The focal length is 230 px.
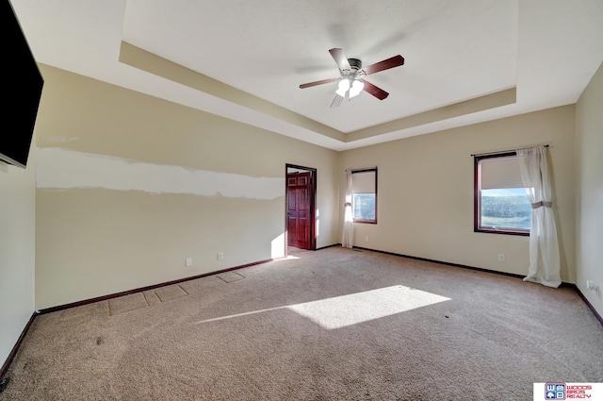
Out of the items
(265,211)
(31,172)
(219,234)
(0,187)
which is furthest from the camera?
(265,211)

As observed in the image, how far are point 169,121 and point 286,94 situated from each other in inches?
71.7

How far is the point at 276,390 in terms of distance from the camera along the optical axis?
59.7 inches

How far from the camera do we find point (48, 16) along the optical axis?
1.88 metres

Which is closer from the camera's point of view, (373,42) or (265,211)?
(373,42)

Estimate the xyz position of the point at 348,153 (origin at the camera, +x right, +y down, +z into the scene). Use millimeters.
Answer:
(1274, -1287, 6242)

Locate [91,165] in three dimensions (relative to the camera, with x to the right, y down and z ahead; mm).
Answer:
(-2548, -424, 2777)

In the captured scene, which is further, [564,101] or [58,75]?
[564,101]

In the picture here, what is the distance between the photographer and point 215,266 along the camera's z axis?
3887 mm

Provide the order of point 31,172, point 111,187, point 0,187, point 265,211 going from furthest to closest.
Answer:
point 265,211 → point 111,187 → point 31,172 → point 0,187

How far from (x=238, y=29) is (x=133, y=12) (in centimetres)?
93

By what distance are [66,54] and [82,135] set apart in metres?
0.84

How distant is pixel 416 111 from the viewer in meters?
4.26

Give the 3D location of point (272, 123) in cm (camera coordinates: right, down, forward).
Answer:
(-53, -144, 425)

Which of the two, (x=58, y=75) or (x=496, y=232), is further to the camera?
(x=496, y=232)

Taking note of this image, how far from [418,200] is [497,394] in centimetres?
387

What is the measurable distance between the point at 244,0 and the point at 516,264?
5232 millimetres

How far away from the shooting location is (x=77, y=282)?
2672 millimetres

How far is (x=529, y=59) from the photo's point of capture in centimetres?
237

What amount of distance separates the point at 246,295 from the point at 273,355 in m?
1.28

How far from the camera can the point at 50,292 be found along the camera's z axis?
2514 mm

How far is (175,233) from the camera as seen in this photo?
3.45 metres

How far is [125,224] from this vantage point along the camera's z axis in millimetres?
3010
